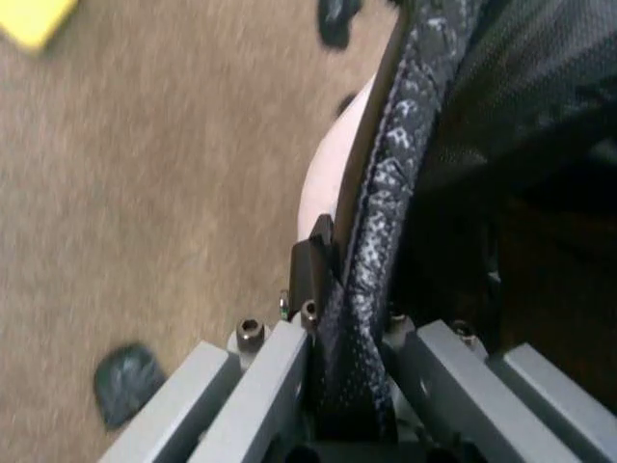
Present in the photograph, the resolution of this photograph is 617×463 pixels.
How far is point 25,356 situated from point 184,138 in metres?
0.215

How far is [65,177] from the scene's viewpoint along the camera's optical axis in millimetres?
296

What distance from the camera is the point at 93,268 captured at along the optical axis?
306mm

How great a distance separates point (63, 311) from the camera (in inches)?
11.55

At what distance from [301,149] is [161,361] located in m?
0.264

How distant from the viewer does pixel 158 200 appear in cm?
34.0

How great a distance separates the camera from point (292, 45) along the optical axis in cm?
43.3

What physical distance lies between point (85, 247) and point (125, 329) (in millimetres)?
73

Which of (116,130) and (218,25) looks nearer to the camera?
(116,130)

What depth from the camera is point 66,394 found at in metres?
0.293

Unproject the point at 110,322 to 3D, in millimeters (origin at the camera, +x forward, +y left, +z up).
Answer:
(313, 200, -68)

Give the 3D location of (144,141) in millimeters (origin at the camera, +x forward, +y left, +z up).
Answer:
(333, 176, 74)

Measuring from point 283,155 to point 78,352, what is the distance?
0.281 metres

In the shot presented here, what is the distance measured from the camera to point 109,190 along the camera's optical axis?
315 millimetres

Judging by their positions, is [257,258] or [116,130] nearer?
[116,130]

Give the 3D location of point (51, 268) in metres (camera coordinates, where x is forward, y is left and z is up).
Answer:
(0.289, 0.240, -0.025)

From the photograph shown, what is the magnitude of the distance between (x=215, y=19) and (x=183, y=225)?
0.191 m

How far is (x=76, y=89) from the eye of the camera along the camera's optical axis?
0.302 metres

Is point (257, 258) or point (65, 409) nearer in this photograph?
point (65, 409)

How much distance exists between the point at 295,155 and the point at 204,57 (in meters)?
0.146

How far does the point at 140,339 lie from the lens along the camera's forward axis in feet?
1.073
